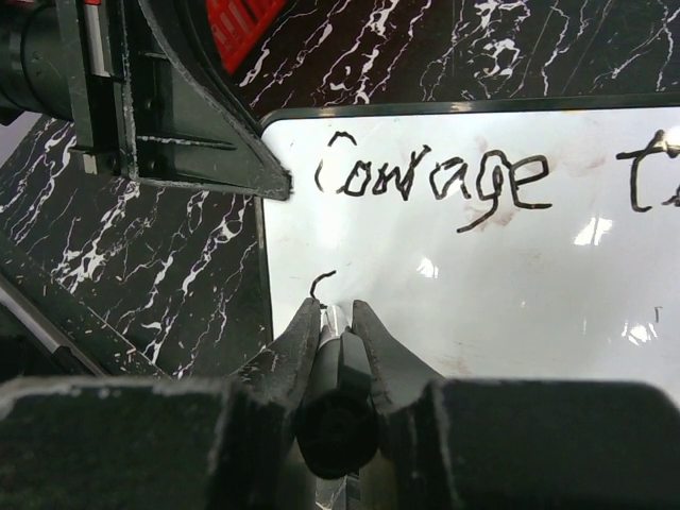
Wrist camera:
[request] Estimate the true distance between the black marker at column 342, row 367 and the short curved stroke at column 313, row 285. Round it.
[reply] 0.14 meters
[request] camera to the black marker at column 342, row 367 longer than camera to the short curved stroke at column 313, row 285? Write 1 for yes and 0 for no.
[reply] 0
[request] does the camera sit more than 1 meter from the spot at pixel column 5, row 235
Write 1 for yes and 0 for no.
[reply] 0
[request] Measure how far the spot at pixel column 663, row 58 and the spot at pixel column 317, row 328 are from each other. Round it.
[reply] 0.35 meters
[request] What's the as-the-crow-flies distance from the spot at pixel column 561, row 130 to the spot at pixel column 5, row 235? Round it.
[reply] 0.58 meters
